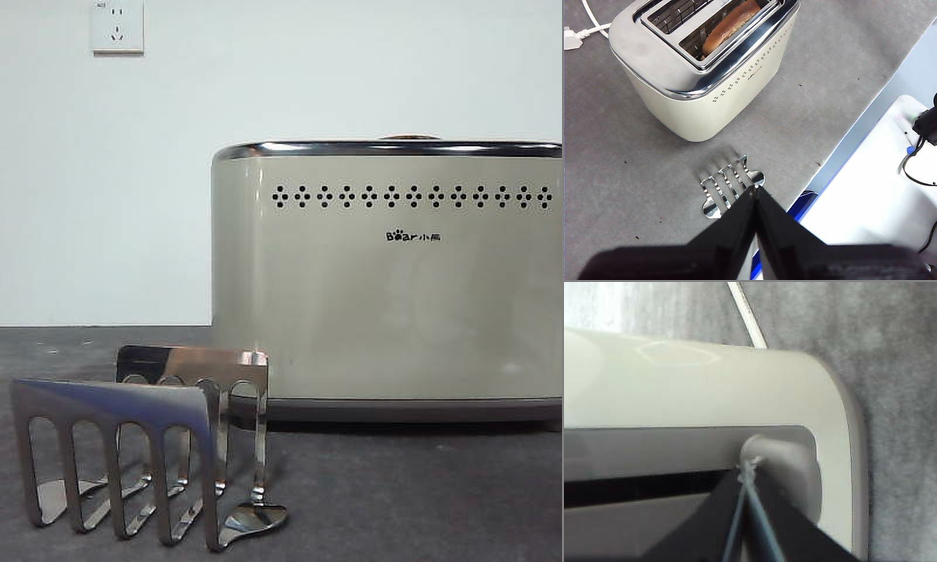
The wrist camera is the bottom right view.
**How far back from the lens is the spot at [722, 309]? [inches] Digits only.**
13

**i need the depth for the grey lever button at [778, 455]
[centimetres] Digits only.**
17

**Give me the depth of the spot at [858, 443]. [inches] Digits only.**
8

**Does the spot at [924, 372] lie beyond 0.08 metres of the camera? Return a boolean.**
True

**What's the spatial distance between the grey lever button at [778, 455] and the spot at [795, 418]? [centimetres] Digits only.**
2

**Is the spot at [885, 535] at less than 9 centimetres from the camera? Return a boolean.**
False

